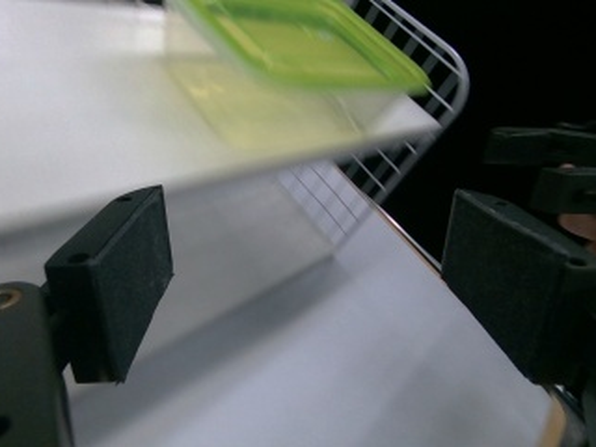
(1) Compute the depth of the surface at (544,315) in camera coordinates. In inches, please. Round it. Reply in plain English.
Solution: Along the camera's viewing axis, the surface at (544,315) is 3 inches out.
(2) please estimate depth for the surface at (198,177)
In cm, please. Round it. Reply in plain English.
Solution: The surface at (198,177) is at a depth of 21 centimetres.
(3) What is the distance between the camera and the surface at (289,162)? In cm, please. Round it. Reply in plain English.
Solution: The distance between the lens and the surface at (289,162) is 25 centimetres.
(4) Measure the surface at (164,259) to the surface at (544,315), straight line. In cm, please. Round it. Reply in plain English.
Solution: Measured in 3D, the distance from the surface at (164,259) to the surface at (544,315) is 8 centimetres.
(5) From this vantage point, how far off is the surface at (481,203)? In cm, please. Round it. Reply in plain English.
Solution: Relative to the camera, the surface at (481,203) sits at a depth of 10 centimetres.
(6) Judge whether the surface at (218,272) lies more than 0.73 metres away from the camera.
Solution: no
